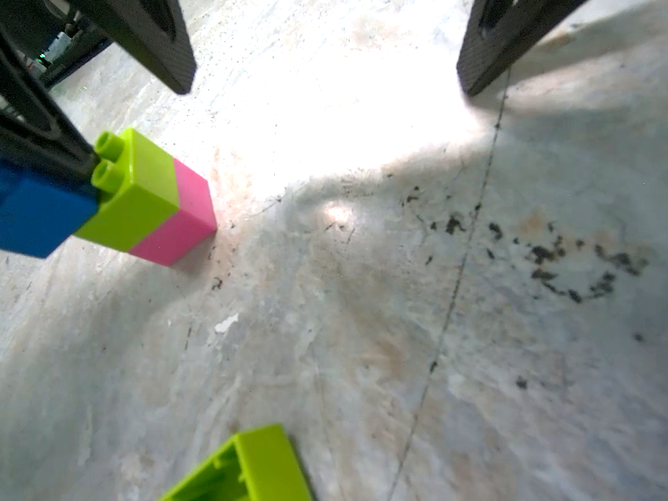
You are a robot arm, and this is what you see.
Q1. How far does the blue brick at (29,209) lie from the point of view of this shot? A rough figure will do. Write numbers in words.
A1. Nine centimetres

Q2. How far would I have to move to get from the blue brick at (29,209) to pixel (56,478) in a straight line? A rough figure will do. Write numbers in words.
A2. Eleven centimetres

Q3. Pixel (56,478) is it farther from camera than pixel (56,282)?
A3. No

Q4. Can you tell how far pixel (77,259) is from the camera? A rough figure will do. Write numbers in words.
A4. Seventeen centimetres

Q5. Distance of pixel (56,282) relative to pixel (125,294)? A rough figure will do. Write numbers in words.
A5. Seven centimetres

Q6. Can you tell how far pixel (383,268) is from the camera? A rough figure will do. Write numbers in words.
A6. Nine centimetres

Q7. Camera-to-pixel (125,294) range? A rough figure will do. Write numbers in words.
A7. Fourteen centimetres

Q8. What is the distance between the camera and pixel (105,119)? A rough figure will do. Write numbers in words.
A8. Twenty-two centimetres

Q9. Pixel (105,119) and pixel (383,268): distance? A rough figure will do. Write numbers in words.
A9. Twenty-six centimetres

